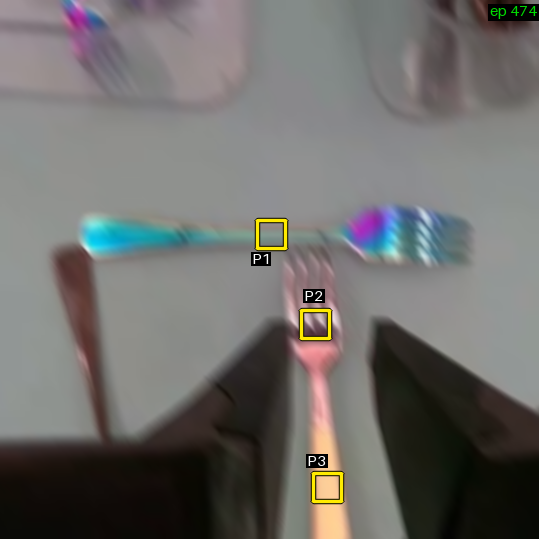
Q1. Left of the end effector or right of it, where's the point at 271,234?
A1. left

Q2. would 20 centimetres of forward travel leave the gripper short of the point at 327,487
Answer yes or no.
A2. no

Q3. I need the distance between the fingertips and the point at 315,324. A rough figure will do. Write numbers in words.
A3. fourteen centimetres

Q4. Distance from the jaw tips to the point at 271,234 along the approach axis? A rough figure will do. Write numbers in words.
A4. fifteen centimetres

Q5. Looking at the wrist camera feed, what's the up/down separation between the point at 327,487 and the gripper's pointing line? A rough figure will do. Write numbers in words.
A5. thirteen centimetres down

